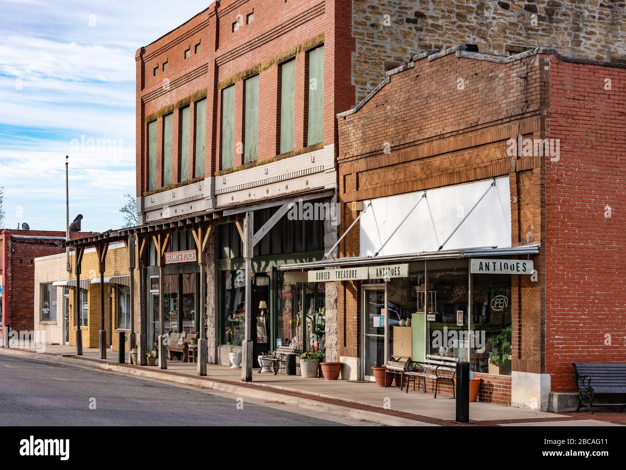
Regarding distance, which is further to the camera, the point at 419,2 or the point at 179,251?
the point at 179,251

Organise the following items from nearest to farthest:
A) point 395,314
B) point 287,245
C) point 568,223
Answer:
point 568,223 < point 395,314 < point 287,245

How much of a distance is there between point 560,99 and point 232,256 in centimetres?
1321

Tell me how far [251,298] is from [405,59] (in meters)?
8.30

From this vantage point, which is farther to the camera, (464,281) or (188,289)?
(188,289)

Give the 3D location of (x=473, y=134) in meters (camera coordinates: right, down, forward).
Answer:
(3.26, -2.05, 17.57)

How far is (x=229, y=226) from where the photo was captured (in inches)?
1066

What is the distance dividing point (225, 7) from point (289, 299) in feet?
33.4

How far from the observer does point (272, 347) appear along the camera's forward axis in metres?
24.6

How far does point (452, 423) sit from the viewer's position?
1360cm

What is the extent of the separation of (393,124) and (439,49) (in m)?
3.83

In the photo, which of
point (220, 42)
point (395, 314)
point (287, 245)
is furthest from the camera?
point (220, 42)

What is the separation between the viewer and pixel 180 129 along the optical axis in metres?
31.1

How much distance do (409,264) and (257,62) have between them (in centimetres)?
1016

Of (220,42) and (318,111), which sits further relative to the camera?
(220,42)

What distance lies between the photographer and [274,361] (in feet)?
77.2

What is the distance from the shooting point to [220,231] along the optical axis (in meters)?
27.9

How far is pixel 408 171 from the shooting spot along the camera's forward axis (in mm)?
19482

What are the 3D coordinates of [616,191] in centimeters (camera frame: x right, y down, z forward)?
(570, -81, 1621)

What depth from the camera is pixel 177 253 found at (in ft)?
89.2

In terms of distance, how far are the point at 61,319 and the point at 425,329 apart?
28516mm

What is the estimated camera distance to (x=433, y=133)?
18716 mm

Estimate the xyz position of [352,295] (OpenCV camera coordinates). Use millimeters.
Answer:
(972, 1498, 21249)
